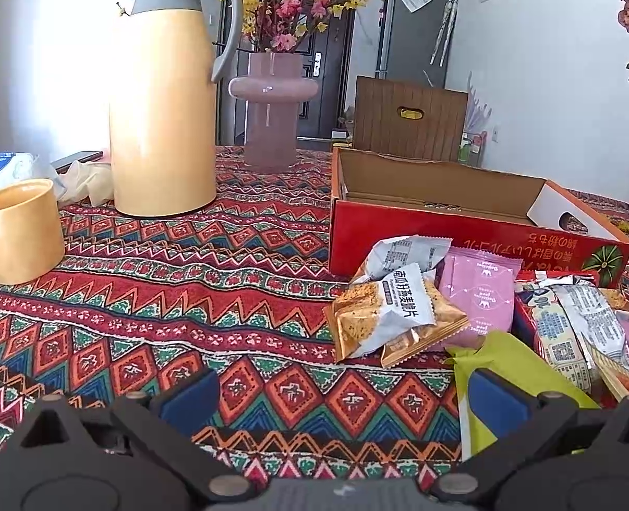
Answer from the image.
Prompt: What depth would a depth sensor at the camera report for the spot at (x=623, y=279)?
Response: 38.6 centimeters

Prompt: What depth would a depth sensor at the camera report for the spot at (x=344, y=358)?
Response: 24.4 centimeters

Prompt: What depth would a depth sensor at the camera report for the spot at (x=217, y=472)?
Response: 6.2 centimeters

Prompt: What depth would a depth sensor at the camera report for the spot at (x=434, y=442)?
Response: 18.9 centimeters

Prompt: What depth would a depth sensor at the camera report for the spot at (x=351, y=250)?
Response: 33.1 centimeters

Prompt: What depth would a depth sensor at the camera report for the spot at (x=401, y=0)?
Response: 258.7 centimeters

